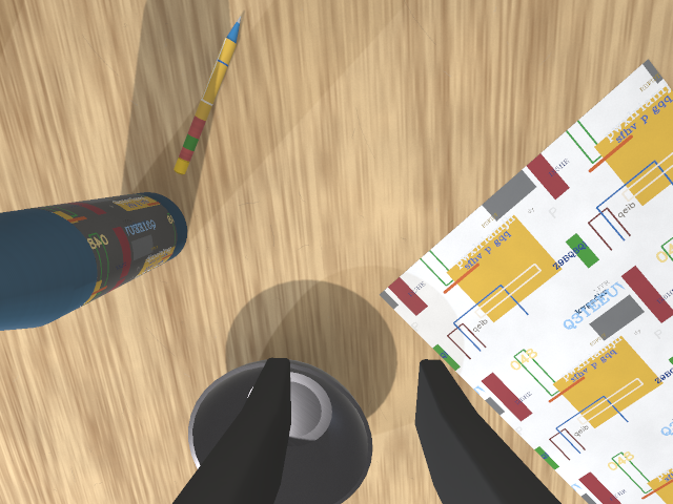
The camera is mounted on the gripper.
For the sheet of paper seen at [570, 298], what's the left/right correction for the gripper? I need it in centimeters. right by 15.4 centimetres
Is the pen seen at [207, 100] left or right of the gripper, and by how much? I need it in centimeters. left by 8.3 centimetres
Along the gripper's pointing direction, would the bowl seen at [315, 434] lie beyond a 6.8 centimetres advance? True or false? true
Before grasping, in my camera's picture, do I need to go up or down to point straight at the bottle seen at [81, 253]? up
